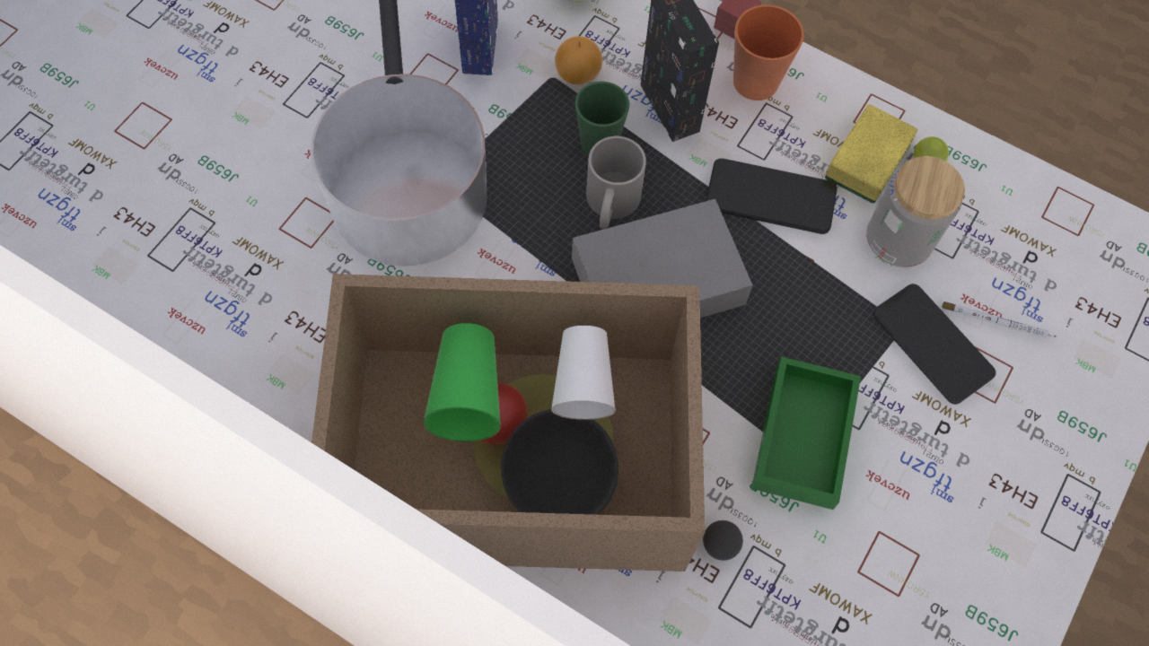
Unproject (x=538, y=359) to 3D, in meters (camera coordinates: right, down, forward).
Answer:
(-0.042, 0.042, 1.331)

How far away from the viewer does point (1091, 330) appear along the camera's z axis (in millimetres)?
1367

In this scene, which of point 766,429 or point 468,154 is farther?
point 468,154

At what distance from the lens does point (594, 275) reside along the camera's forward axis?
4.335 feet

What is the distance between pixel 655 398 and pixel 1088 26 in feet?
6.15

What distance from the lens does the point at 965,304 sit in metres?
1.38

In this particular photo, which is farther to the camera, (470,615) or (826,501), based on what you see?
(826,501)

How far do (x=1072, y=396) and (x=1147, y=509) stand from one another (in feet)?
3.28

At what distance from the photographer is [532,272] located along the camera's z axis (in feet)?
4.53

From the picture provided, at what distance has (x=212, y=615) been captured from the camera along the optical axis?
6.674 feet

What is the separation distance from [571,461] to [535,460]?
0.130 feet

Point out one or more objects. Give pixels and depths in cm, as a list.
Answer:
- ball (932, 148): 142.0 cm
- phone (934, 344): 134.5 cm

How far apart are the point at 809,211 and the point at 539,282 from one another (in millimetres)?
412

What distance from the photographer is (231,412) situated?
712 mm

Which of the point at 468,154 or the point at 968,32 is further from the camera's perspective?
the point at 968,32

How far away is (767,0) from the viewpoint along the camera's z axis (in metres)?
2.64

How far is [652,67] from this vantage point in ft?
4.70

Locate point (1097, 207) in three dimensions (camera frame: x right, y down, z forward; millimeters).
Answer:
(657, -145, 1438)
